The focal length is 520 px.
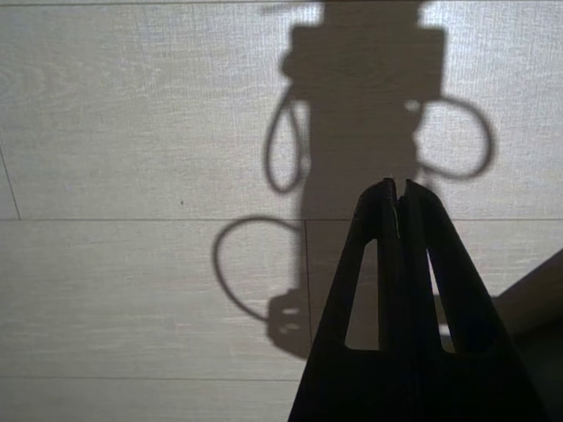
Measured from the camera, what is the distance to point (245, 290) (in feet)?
1.85

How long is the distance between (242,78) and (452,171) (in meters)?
0.21

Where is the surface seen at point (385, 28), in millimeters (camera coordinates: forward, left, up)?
(439, -91, 158)

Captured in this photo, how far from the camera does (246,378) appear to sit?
24.03 inches

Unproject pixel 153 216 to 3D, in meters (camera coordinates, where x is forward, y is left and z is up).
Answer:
(0.547, 0.127, -0.005)

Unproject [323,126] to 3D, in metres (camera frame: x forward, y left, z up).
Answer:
(0.482, -0.041, 0.079)

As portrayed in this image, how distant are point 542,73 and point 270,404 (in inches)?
18.52

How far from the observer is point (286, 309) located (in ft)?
1.85

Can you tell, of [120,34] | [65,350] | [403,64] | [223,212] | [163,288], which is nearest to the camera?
[403,64]

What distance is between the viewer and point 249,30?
461 millimetres

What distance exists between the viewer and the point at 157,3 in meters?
0.47

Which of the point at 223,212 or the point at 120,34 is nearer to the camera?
the point at 120,34

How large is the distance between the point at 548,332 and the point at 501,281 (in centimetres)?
7.6

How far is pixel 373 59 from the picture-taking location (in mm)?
451

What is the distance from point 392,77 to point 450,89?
2.10 inches

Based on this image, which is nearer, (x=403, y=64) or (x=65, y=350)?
(x=403, y=64)

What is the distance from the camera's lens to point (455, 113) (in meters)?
0.46

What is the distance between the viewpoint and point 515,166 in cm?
46.5

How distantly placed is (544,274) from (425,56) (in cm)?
25.7

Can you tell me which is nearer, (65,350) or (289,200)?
(289,200)

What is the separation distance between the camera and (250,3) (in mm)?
452

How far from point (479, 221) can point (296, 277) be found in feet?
0.65

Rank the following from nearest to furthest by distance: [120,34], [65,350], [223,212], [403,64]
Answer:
[403,64] < [120,34] < [223,212] < [65,350]
